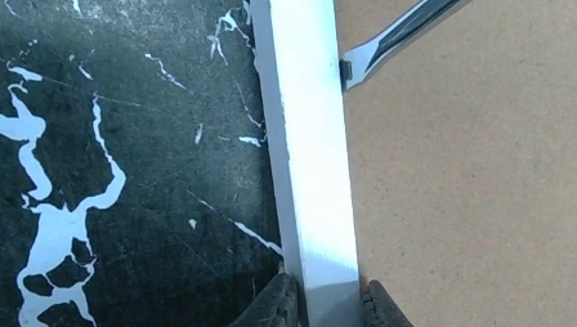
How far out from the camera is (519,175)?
0.549ft

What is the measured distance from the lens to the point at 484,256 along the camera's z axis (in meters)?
0.17

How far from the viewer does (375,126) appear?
14.9cm

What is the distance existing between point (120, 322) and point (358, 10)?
97mm

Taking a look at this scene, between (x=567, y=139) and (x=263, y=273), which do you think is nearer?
(x=263, y=273)

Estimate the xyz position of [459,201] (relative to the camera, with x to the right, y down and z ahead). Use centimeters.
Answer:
(5.1, 1.1, 16.2)

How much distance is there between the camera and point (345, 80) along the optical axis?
5.64 inches

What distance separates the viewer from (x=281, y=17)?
0.13 metres

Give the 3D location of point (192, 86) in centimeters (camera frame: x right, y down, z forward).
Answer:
(-2.2, -1.8, 13.5)

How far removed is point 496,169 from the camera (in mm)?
164

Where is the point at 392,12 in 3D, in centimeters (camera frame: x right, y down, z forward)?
(2.7, -3.9, 14.6)

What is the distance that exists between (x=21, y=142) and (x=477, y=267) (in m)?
0.13

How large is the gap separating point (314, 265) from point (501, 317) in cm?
7.3

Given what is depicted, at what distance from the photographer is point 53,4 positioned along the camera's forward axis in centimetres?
12.4

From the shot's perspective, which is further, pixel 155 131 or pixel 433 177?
pixel 433 177

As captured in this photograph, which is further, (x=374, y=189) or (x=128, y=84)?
(x=374, y=189)

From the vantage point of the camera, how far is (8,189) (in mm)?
125

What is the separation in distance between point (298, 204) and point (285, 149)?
0.01 meters

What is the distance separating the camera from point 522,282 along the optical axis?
174 mm

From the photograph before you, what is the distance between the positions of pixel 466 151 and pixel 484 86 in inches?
0.74
